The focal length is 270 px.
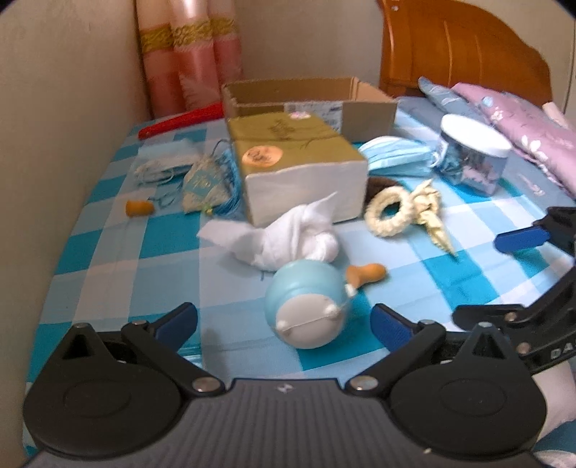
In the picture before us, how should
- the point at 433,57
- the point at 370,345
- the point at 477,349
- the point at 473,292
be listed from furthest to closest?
the point at 433,57 → the point at 473,292 → the point at 370,345 → the point at 477,349

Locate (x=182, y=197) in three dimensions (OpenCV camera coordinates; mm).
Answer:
(-107, -46, 264)

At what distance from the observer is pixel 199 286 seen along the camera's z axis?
0.604 ft

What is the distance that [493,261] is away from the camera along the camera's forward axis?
0.190m

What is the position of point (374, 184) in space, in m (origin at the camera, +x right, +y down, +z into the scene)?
(0.089, -0.057, 0.253)

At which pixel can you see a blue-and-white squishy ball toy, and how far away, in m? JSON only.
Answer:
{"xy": [308, 304], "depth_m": 0.123}

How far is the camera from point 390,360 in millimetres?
69

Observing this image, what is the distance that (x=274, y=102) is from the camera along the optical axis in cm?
39.9

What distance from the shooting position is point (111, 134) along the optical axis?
0.363 metres

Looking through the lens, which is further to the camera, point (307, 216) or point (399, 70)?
point (399, 70)

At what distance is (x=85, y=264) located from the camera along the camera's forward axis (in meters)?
0.201

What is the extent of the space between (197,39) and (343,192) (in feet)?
1.646

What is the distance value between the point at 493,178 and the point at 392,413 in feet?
1.094

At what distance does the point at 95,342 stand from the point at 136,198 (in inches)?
9.49

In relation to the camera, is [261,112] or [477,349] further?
[261,112]

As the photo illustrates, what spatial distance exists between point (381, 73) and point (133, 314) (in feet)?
4.348

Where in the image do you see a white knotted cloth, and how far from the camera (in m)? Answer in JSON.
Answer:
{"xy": [284, 238], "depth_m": 0.174}

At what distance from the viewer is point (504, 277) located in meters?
0.176

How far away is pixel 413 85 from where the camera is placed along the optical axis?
3.230 feet
